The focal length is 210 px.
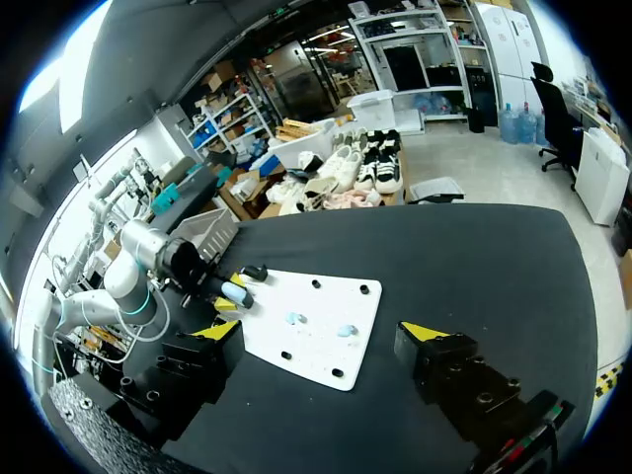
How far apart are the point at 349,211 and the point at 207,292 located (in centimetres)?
32.7

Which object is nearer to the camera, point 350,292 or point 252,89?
point 350,292

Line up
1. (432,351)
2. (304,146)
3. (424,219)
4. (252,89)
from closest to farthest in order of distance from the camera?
1. (432,351)
2. (424,219)
3. (304,146)
4. (252,89)

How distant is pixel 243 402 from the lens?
0.24m

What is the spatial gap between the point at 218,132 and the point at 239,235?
4.01 metres

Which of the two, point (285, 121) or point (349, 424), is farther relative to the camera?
point (285, 121)

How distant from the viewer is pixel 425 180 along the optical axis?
1595 mm

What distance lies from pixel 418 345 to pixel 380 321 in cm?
19.4

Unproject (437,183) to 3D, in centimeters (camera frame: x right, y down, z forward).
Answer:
(93.5, -51.7, 141.5)

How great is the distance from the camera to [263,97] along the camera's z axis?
2.58 m

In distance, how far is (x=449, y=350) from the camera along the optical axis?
0.06 meters

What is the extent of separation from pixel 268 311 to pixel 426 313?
24.7 cm

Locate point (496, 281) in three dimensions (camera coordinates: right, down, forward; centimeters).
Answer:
(24.3, 4.7, 21.0)

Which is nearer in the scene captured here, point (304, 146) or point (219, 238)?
point (219, 238)

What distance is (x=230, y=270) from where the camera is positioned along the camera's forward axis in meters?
0.47

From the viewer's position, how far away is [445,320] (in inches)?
8.55

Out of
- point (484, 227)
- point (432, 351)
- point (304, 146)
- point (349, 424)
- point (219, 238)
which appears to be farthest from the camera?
point (304, 146)

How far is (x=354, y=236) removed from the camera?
379 millimetres

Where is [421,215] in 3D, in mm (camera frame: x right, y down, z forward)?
(183, -59, 345)

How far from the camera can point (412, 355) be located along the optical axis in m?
0.08

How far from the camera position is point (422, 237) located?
12.36 inches

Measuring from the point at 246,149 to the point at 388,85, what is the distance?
2605 mm

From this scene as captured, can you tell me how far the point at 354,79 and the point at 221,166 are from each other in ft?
12.95
